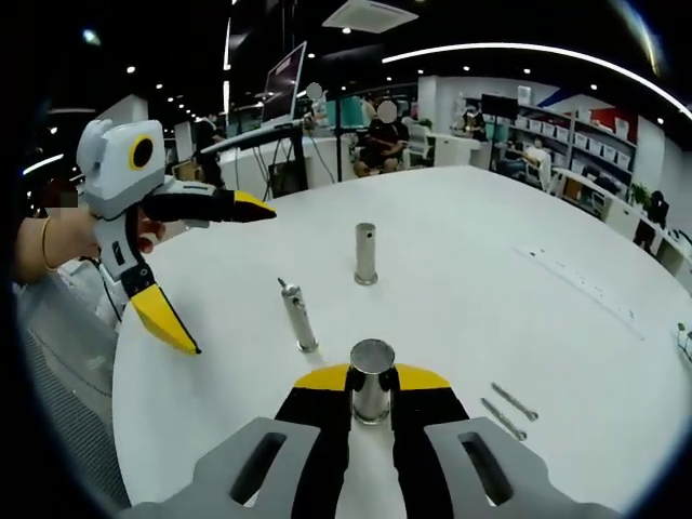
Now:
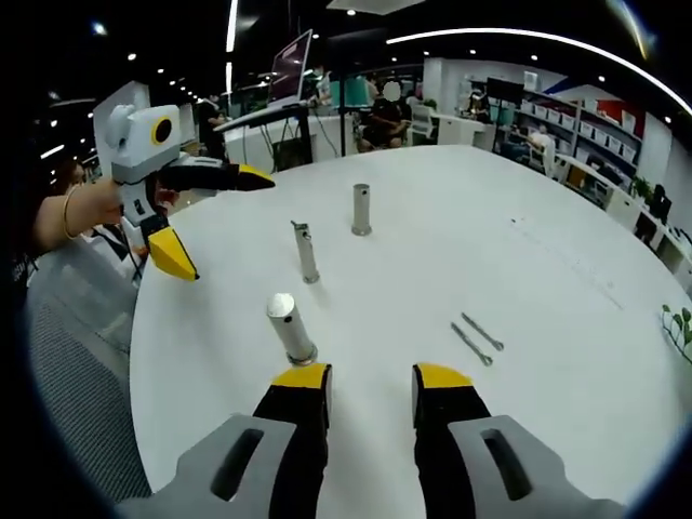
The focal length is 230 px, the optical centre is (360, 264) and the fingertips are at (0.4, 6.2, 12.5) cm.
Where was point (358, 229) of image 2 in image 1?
[362, 278]
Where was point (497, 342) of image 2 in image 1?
[531, 412]
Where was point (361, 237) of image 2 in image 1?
[366, 287]
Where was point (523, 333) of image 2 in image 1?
[551, 391]
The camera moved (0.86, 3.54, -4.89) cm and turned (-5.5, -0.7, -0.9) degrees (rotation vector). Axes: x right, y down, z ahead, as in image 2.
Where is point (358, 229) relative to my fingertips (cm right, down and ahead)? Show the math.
Match in image 1: (362, 278)
Lens distortion: small
Corrected for the turn = (362, 278) rotated by (5.5, 0.7, 0.9) degrees = (365, 256)
Shift in y = 256 - 229 = 27 px
Pixels from centre = 256 - 264 = -8 px
Depth = (focal length * move down - pixels from centre * move ahead) / shift = (230 * 3.54 - (-8) * (-4.89)) / 27 = (814.2 - 39.12) / 27 = 775.08 / 27 = 28.7 cm
Right of the camera = (x - centre x) * depth / focal length = (358 - 360) * 28.7 / 230 = -0.2 cm
Down from the camera = (y - centre y) * depth / focal length = (229 - 264) * 28.7 / 230 = -4.4 cm
From the fingertips = (right, down, depth) - fingertips = (-0.2, -4.4, 28.7) - (0.4, 6.2, 12.5) = (-0.6, -10.6, 16.2) cm
Is that point where the fingertips would close? no
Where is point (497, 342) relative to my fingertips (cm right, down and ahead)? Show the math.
Match in image 1: (531, 412)
Lens distortion: too large to triangulate
Depth by eye ≈ 16.8 cm
Right of the camera ≈ 12.1 cm
Down from the camera ≈ 6.9 cm
From the fingertips = (right, down, depth) - fingertips = (12.1, 6.9, 16.8) - (0.4, 6.2, 12.5) = (11.7, 0.7, 4.3) cm
Is that point where the fingertips would close? no
